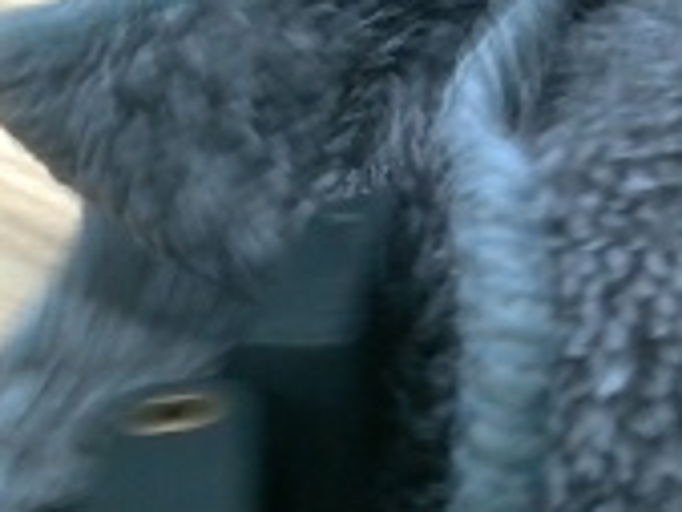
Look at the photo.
**Question:** depth of the plain grey fuzzy cloth at 587,256
No need to be exact.
**Answer:** roughly 78 mm

**Question:** How far is the point at 163,122 from where the picture was taken? No need to be exact.
**Answer:** roughly 113 mm

**Question:** How far is the point at 413,320 from where the picture was taken? No need to be exact.
**Answer:** roughly 90 mm

